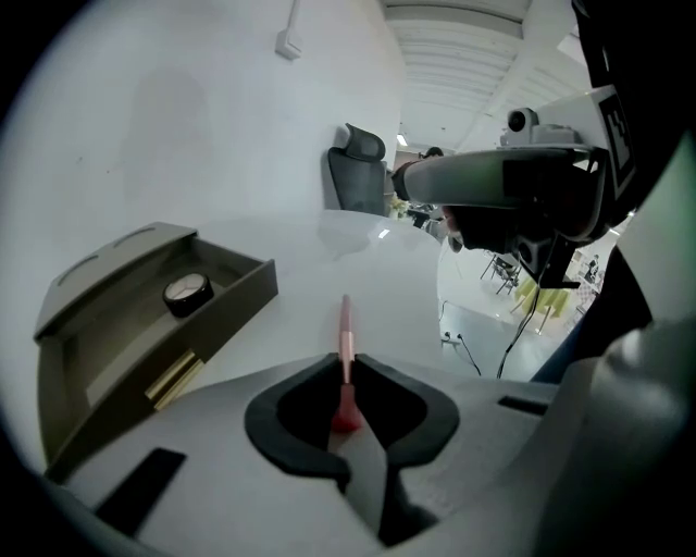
which one is more distant the spot at 317,297 or the spot at 479,311
Answer:
spot at 479,311
In three-dimensional space, how far apart are the spot at 263,181 and the spot at 243,206? (in millimeters)
Answer:
107
Is the spot at 278,319 farther from the camera than the spot at 263,140?
Answer:
No.
